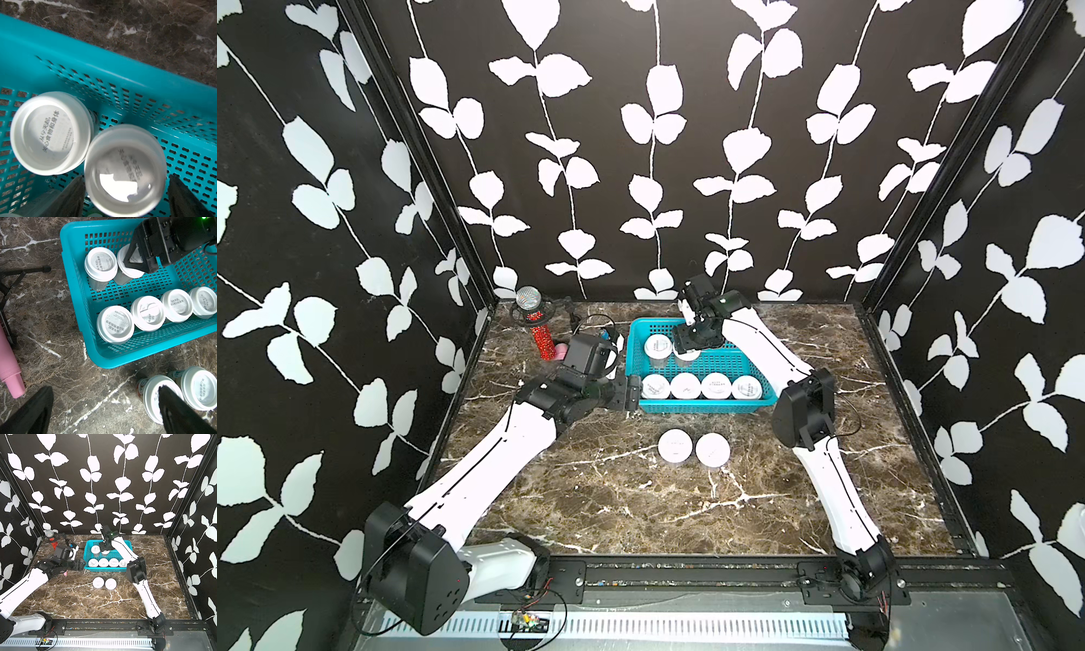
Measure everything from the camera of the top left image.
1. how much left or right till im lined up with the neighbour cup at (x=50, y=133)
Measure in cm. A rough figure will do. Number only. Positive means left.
7
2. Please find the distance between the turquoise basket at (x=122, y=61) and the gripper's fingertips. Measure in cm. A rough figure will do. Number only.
8
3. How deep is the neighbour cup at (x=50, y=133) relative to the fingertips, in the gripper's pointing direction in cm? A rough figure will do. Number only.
3
